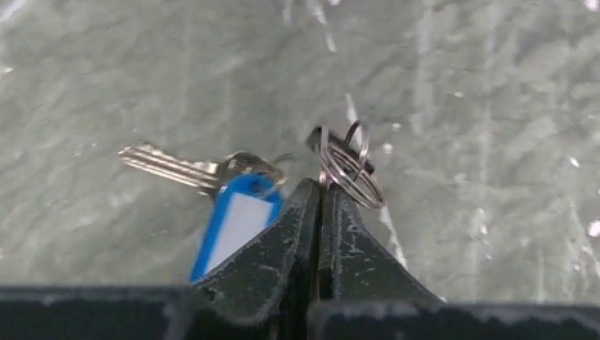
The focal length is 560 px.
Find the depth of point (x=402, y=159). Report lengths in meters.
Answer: It's roughly 0.207 meters from the lens.
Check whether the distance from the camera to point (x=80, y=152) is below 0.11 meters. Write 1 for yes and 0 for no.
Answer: 0
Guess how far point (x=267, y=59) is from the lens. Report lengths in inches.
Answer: Its depth is about 7.8 inches.
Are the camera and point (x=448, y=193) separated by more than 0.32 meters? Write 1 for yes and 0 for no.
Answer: 0
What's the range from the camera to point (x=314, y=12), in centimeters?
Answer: Its depth is about 20.1 centimeters.
